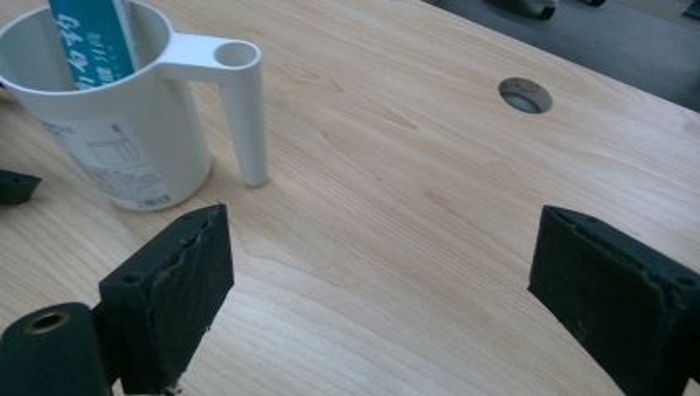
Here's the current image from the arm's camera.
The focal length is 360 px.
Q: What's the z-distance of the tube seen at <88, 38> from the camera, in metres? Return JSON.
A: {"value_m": 0.163}
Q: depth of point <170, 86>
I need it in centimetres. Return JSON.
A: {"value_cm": 17.1}
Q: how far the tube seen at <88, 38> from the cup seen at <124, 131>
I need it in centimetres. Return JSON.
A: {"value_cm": 4.5}
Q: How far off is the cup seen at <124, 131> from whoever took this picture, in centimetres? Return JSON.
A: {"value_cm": 16.5}
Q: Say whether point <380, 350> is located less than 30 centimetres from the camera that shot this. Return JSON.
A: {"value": true}
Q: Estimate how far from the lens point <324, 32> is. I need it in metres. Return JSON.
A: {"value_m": 0.357}
